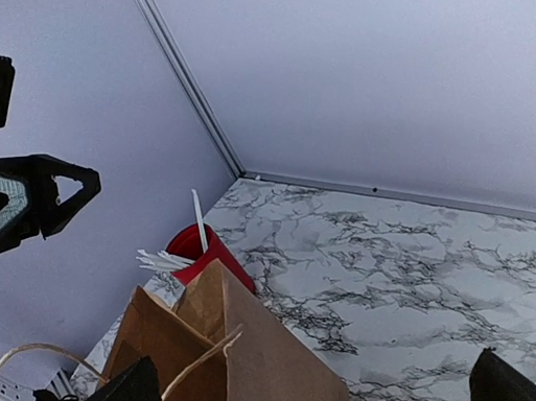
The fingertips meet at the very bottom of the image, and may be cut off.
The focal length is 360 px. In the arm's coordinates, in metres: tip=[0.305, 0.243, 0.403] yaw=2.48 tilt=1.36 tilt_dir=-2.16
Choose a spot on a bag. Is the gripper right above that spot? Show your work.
Bag: pixel (265, 396)
Where the gripper would land: below the picture
Error right in the picture ≈ -0.085 m
Error up in the picture ≈ 0.052 m
Picture right, in the arm's axes = (cos(yaw), sin(yaw)) = (cos(2.48), sin(2.48)) = (-0.789, 0.614)
Picture up, in the arm's axes = (-sin(yaw), cos(yaw)) = (-0.614, -0.789)
Move = error right × picture right + error up × picture up = -0.085 × (-0.789, 0.614) + 0.052 × (-0.614, -0.789) = (0.035, -0.093) m
New position = tip + move = (0.305, 0.243) + (0.035, -0.093) = (0.340, 0.150) m
Distance to move = √(0.035² + (-0.093)²) = 0.099 m
Lined up (within 0.02 m)? 0.099 ≥ 0.02, so no
